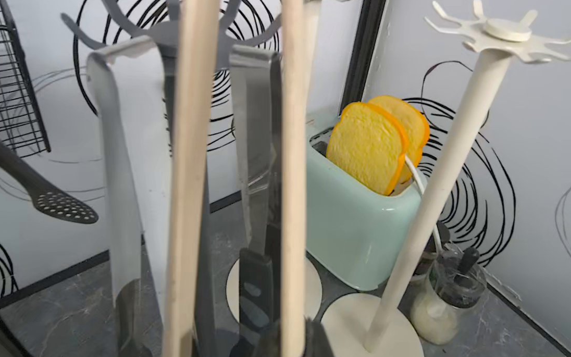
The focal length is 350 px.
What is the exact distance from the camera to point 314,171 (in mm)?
488

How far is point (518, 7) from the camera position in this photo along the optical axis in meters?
0.44

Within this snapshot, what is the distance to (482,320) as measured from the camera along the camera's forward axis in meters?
0.53

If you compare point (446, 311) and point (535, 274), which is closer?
point (446, 311)

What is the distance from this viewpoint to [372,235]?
46.1 centimetres

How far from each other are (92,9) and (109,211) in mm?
310

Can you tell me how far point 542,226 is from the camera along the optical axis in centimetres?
52.3

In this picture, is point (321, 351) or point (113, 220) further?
point (113, 220)

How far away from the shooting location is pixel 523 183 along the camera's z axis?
0.52 metres

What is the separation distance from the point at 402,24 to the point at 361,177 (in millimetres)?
296

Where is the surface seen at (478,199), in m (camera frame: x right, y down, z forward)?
(0.328, 0.030, 0.594)

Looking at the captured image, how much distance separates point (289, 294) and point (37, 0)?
41.8 cm

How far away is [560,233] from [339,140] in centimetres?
34.3

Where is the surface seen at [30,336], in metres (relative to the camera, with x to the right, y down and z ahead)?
(-0.315, 0.180, 0.460)

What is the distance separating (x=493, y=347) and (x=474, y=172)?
9.51 inches

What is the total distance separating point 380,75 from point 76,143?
528 millimetres

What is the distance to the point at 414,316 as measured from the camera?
20.09 inches

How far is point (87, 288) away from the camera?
0.51 metres

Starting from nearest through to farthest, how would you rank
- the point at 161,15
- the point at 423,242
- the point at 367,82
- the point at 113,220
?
the point at 113,220 → the point at 423,242 → the point at 161,15 → the point at 367,82

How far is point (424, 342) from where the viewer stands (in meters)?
0.50

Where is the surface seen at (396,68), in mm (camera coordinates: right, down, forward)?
(209, -195, 636)

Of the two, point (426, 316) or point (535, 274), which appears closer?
point (426, 316)

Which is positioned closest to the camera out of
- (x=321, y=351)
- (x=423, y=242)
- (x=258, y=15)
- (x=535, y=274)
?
(x=321, y=351)
